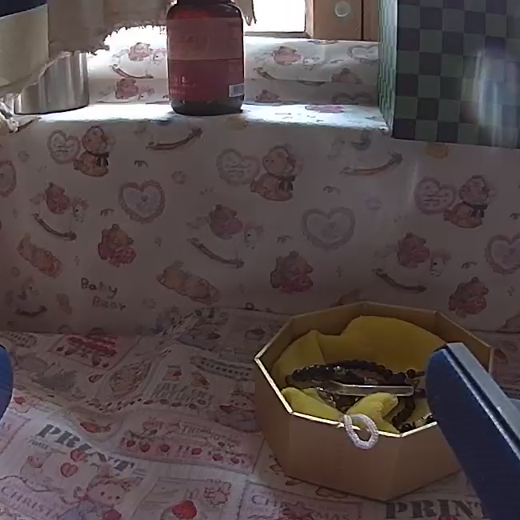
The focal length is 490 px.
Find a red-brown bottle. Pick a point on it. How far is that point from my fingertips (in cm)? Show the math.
Where the fingertips would meet: at (214, 329), depth ≈ 13.1 cm
Red-brown bottle: at (206, 22), depth ≈ 32.5 cm
Forward = object depth − fingertip depth = 32.5 − 13.1 = 19.4 cm
Right of the fingertips ≈ -0.6 cm
Down from the fingertips ≈ -15.9 cm
Total distance = √(forward² + right² + down²) = √(19.4² + (-0.6)² + (-15.9)²) = 25.1 cm
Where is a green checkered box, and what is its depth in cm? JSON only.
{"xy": [513, 37], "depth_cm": 23.6}
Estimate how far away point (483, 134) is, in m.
0.261
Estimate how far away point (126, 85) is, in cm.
44.2
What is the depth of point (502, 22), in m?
0.235
